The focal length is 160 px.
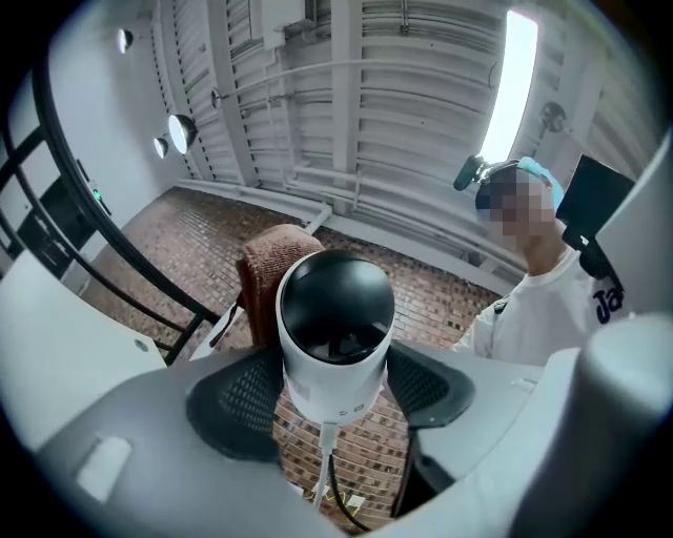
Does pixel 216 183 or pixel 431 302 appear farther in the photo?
pixel 216 183

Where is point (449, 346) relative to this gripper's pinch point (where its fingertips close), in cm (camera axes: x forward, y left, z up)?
(89.9, -87.9, -57.7)

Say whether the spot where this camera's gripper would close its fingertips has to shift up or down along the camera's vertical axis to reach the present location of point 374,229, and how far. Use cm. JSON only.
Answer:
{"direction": "up", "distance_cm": 47.4}

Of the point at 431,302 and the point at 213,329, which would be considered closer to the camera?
the point at 213,329

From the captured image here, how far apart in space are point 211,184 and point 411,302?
3.984 m

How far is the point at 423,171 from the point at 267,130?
2152 mm

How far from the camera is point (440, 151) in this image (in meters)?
1.175

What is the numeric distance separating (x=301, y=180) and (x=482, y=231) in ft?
7.665

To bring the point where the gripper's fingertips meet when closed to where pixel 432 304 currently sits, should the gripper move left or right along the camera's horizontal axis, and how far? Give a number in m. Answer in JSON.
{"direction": "right", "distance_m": 0.827}

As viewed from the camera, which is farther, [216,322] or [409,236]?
[409,236]

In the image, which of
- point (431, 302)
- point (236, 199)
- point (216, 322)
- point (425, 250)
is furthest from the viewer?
point (236, 199)

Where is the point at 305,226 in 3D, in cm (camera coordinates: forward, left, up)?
(184.1, 36.0, 46.9)

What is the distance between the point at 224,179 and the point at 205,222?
6.227 feet

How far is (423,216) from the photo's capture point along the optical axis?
4.540ft

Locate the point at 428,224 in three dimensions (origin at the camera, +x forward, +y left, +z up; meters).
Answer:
(1.480, -0.956, 0.428)

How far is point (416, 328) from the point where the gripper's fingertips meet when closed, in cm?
125.7

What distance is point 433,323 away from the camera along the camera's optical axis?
112.8 centimetres

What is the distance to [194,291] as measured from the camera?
4.188 ft

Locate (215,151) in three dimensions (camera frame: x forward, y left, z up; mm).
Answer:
(2507, 2618, 2479)

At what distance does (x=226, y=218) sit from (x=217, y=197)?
40.25 inches

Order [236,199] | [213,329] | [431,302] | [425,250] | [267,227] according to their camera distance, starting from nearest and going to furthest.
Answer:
[213,329], [431,302], [425,250], [267,227], [236,199]

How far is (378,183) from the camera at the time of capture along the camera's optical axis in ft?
4.505

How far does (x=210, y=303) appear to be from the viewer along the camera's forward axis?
1217 mm

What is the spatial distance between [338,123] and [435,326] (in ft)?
6.406

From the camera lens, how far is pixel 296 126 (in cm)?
149.7

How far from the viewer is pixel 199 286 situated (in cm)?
131.8

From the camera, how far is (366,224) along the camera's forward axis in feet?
6.041
